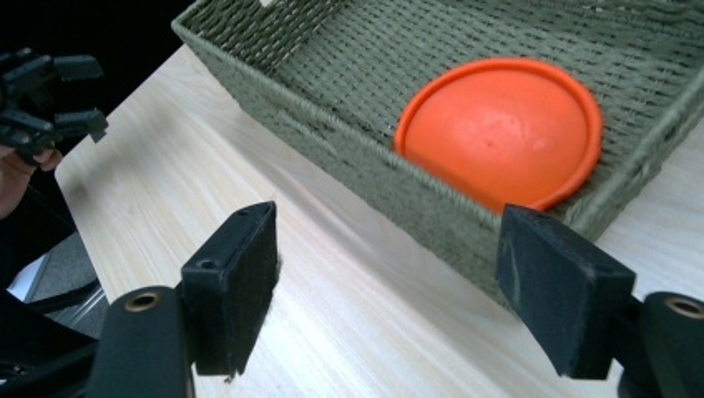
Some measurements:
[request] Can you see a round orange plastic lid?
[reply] yes
